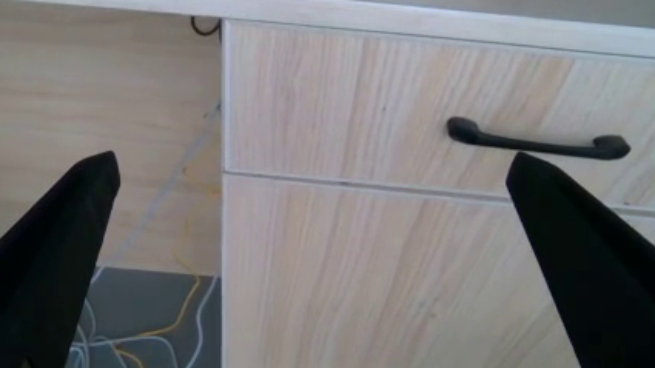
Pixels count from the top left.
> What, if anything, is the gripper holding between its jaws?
The gripper isn't holding anything; its jaws are open and empty.
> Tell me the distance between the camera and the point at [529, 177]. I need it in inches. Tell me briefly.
About 4.9 inches from the camera.
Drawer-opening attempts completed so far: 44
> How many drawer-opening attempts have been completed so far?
So far, 44 drawer-opening attempts have been completed.
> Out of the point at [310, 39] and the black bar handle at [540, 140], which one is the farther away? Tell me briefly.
the black bar handle at [540, 140]
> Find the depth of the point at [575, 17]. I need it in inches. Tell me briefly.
Roughly 13.1 inches from the viewpoint.
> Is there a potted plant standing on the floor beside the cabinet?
No, there is no potted plant on the floor beside the cabinet.
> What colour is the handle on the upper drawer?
The handle on the upper drawer is black.
